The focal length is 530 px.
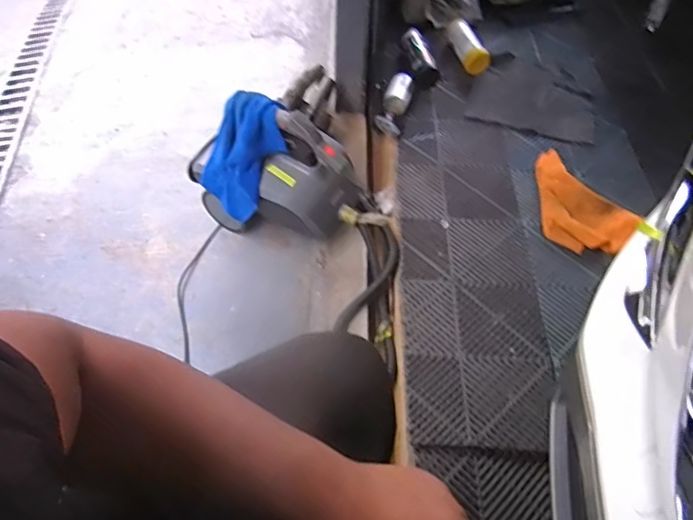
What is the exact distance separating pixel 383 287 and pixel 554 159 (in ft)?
2.133

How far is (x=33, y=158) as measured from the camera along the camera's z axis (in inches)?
66.42

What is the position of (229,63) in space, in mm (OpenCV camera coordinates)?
(-438, -732, 1949)

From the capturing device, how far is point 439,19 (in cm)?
195.4

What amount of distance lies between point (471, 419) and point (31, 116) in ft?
5.779

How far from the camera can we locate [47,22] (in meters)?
2.290

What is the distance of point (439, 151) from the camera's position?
5.132 feet

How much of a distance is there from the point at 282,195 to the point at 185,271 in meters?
0.349

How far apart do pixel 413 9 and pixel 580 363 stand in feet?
5.131

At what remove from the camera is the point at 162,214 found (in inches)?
58.52

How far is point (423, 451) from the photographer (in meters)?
1.065

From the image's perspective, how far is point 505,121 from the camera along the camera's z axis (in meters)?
1.624

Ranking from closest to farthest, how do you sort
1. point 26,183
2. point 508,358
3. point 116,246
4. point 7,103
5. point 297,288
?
point 508,358 < point 297,288 < point 116,246 < point 26,183 < point 7,103

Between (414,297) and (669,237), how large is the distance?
0.622 meters

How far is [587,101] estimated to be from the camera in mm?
1704

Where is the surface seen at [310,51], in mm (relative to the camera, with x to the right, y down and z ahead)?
(-133, -762, 1915)

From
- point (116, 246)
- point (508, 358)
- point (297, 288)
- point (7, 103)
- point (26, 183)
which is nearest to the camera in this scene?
point (508, 358)

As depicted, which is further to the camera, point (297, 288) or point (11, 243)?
point (11, 243)

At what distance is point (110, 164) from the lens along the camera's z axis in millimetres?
1662

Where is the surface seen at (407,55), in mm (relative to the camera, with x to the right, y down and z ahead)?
(200, -672, 1728)

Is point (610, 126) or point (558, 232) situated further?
point (610, 126)

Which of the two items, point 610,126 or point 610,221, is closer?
point 610,221

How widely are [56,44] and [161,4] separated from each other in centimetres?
47.7
